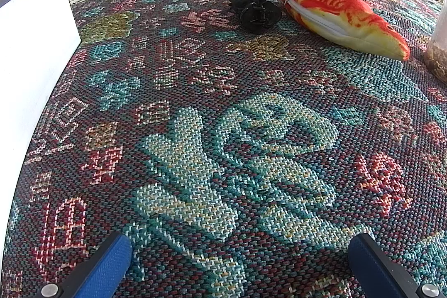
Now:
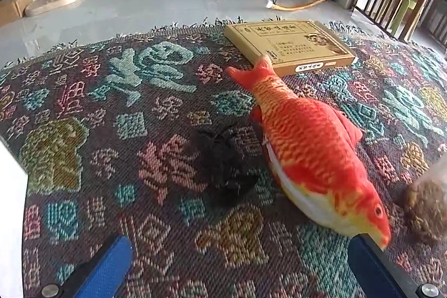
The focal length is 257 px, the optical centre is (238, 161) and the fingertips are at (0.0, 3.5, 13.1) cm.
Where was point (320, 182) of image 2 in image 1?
[332, 7]
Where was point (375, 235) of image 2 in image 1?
[392, 42]
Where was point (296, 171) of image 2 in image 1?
[311, 2]
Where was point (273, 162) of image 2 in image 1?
[293, 6]
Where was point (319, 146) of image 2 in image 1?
out of view
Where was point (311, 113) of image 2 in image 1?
out of view
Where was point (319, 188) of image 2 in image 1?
[333, 11]
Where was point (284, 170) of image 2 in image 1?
[301, 4]
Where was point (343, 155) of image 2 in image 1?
out of view
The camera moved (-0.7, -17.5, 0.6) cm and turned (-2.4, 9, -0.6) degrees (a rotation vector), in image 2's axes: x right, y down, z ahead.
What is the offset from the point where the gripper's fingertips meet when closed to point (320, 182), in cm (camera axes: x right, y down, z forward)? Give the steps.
Match in image 1: (332, 7)
Lens distortion: too large to triangulate
Depth ≈ 20.4 cm
Right of the camera ≈ 6.8 cm
Down from the camera ≈ 1.7 cm
From the fingertips = (right, down, depth) - fingertips = (6.8, 1.7, 20.4) - (0.0, 3.5, 13.1) = (6.8, -1.8, 7.3) cm
Would the fingertips close on that exact spot? no
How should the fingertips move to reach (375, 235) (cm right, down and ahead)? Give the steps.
Match in image 1: (392, 42)
Lens distortion: too large to triangulate
Depth ≈ 18.8 cm
Right of the camera ≈ 11.5 cm
Down from the camera ≈ 6.3 cm
From the fingertips = (right, down, depth) - fingertips = (11.5, 6.3, 18.8) - (0.0, 3.5, 13.1) = (11.5, 2.8, 5.7) cm
Would the fingertips close on that exact spot? no
